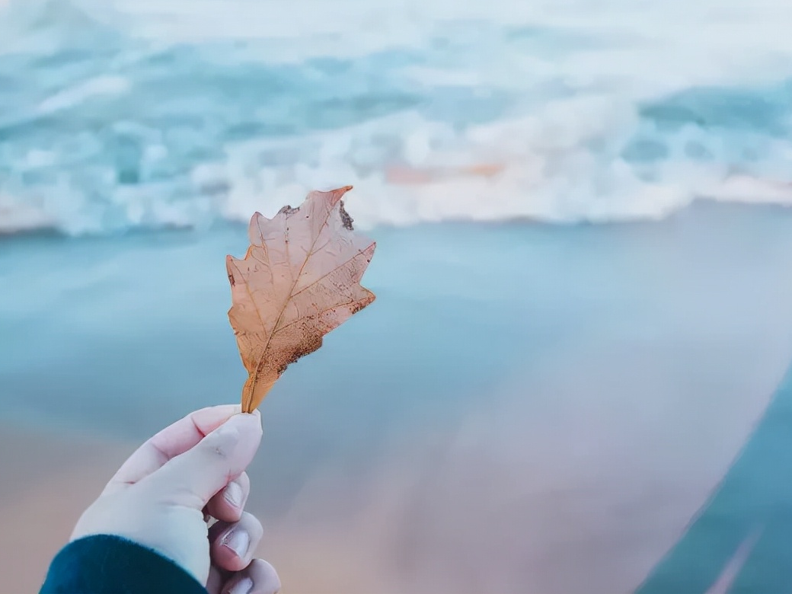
In camera coordinates, the dried leaf at pixel (295, 285) has a depth of 56.4 centimeters.
The overall length of the dried leaf at pixel (295, 285) works out to 13.5 centimeters.
The width across the dried leaf at pixel (295, 285) works out to 7.6 centimeters.
